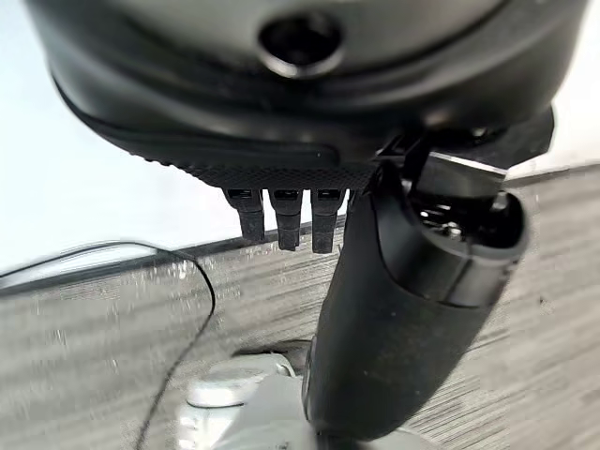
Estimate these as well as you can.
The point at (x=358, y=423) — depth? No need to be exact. Around 3 in.
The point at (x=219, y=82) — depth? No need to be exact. Around 2 in.
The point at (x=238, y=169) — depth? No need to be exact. Around 3 in.
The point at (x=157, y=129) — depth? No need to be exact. Around 2 in.
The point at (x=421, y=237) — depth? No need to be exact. Around 2 in.
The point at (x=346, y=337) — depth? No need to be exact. Around 3 in.
